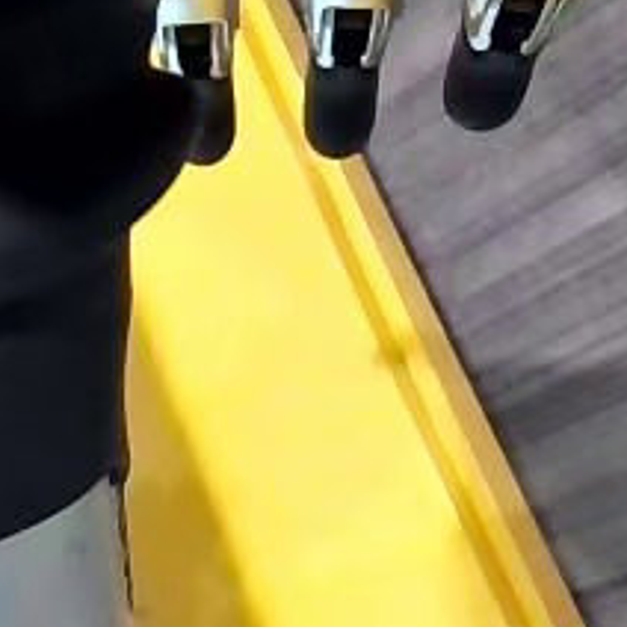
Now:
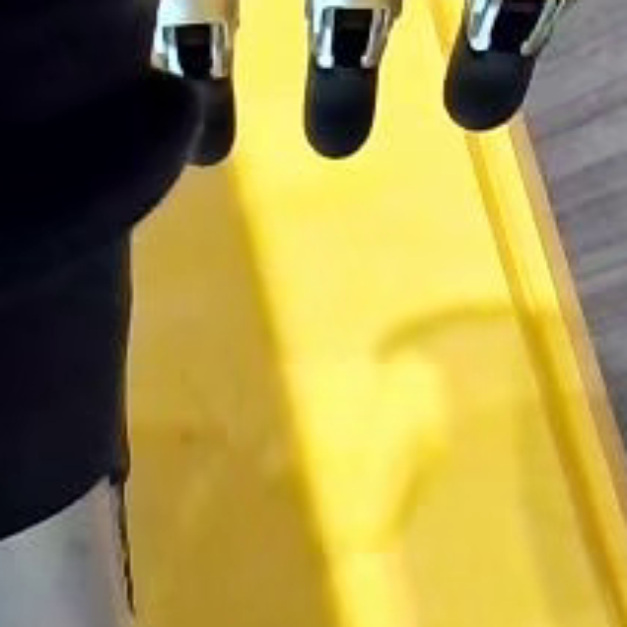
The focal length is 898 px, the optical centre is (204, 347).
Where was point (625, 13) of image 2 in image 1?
[501, 139]
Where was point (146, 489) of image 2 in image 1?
out of view
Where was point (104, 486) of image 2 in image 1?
on the gripper
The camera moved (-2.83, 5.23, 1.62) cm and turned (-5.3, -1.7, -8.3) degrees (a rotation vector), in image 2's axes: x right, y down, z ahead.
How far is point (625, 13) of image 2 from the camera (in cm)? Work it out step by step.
Match in image 1: (501, 139)
Lens distortion: small
Without the rotation = (501, 139) rotated by (5.3, 1.7, 8.3) degrees = (573, 96)
Shift in y = 96 - 13 = 83 px
Pixels from centre = 96 - 347 = -251 px
Depth = (focal length · move down - pixels from centre · move ahead) / shift = (898 · 5.23 - (-251) · 1.62) / 83 = (4696.54 - (-406.62)) / 83 = 5103.16 / 83 = 61.5 cm
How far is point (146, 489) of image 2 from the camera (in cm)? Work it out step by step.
Match in image 1: out of view, so can't triangulate
Estimated depth ≈ 54.5 cm
